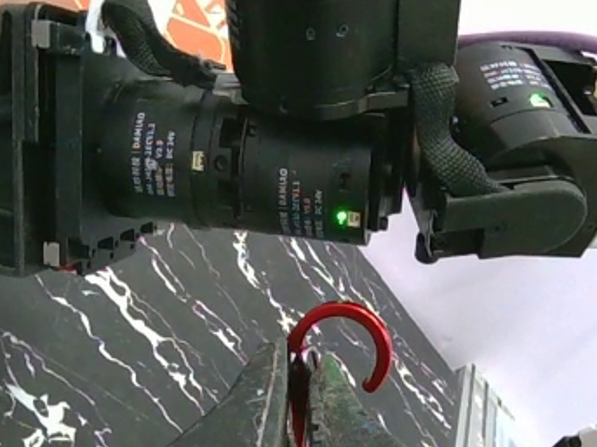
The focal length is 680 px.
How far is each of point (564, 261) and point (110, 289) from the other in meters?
0.550

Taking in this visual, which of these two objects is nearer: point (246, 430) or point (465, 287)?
point (246, 430)

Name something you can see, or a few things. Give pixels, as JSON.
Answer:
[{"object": "keyring", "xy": [348, 334]}]

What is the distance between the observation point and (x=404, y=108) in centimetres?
23.7

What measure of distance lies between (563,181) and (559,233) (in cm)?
2.1

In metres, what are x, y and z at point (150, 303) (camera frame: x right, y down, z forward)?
(-0.092, 0.050, 0.422)

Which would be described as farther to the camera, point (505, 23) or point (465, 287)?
point (465, 287)

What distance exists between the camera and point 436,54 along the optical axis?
22.3cm

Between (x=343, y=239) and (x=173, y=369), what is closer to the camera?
(x=343, y=239)

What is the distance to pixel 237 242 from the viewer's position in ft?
1.824

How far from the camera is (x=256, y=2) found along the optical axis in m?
0.202

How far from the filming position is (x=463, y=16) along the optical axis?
720 millimetres

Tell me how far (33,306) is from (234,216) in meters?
0.149

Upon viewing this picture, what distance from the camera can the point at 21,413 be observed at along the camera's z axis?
0.302 meters

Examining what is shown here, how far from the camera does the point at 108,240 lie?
0.913ft

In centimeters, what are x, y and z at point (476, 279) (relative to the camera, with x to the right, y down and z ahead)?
(20.7, 6.5, 79.2)

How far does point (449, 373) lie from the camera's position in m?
0.774

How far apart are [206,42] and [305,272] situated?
0.723 feet
